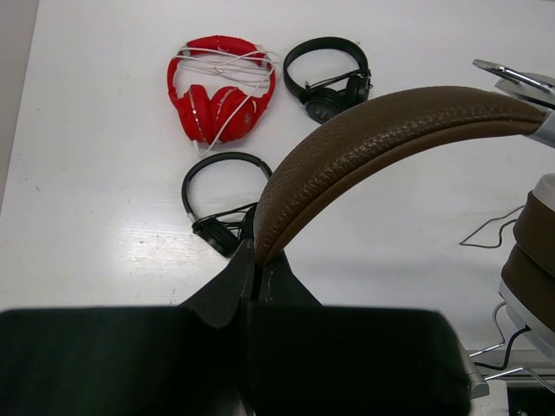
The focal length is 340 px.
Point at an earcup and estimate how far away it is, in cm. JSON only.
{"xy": [193, 107], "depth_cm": 50.1}
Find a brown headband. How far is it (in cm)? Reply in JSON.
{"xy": [395, 126], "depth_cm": 9.4}
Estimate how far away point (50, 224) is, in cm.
52.0
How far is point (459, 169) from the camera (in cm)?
61.3
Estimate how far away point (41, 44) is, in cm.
57.3
